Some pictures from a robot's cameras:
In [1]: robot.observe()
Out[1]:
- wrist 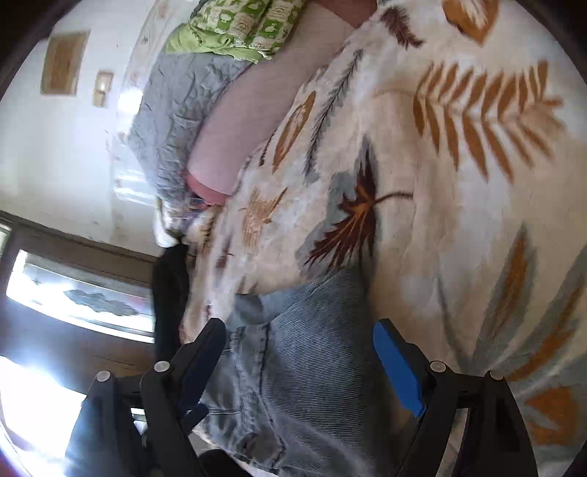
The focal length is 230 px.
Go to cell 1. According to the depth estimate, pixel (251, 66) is 14.3 inches from the camera.
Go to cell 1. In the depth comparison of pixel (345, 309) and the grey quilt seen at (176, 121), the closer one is pixel (345, 309).
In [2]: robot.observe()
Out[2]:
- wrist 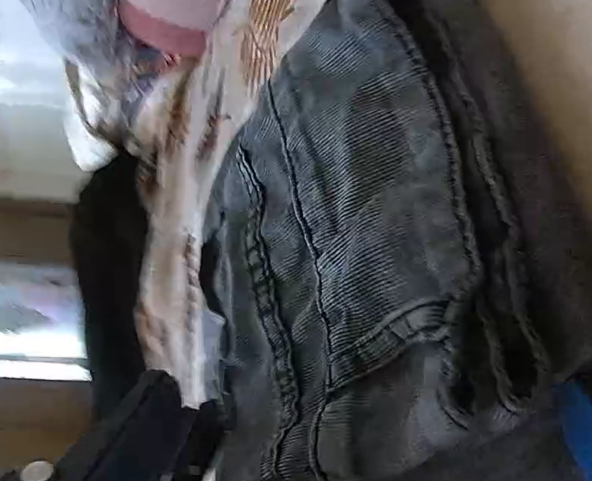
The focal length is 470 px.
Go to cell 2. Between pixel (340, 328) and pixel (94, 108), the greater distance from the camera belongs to pixel (94, 108).
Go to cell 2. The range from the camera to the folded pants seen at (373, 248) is 5.1 inches.
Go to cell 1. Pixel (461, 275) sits 3.7 inches from the camera.
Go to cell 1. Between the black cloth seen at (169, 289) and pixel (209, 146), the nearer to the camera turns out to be pixel (209, 146).
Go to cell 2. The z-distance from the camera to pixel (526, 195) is 4.4 inches.
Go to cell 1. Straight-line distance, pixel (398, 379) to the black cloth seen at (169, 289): 33.6 inches.
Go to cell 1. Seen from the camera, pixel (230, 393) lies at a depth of 10.6 inches.
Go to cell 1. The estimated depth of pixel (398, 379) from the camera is 2.9 inches.
